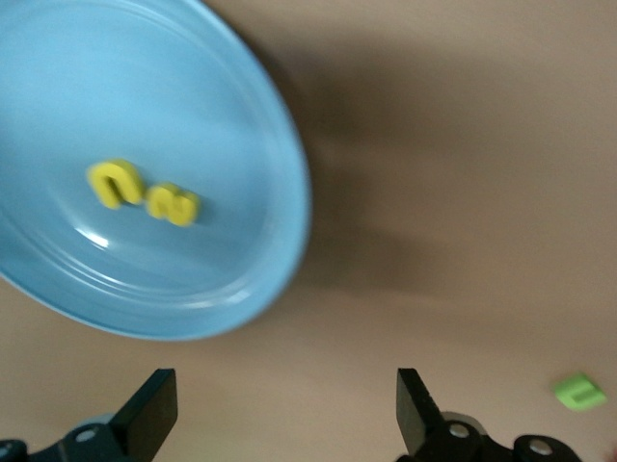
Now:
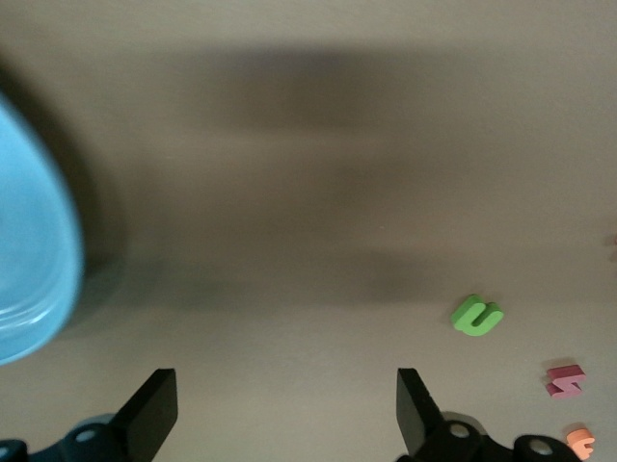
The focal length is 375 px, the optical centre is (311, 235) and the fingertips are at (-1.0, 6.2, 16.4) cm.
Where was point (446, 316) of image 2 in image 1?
[551, 385]
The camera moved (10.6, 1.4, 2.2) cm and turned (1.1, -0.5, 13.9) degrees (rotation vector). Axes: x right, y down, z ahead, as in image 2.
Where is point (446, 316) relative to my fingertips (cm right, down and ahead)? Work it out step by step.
In image 1: (551, 385)
Lens distortion: small
With the camera's turn undone = (551, 385) rotated by (-1.1, 0.5, -13.9) degrees = (587, 331)
Parallax in x = 587 - 446 = 141 px
Pixels from centre = 587 - 311 = 276 px
Depth = (focal length · move right - pixels from centre · move ahead) / parallax = (375 · 10.6 - 276 · 2.2) / 141 = (3975 - 607.2) / 141 = 3367.8 / 141 = 23.9 cm
Right of the camera = (x - centre x) · depth / focal length = (446 - 311) · 23.9 / 375 = 8.6 cm
Down from the camera = (y - centre y) · depth / focal length = (316 - 235) · 23.9 / 375 = 5.2 cm
Offset = (right, down, depth) - fingertips = (8.6, 5.2, 23.9) - (-1.0, 6.2, 16.4) = (9.6, -1.0, 7.5) cm
Between the fingers? no
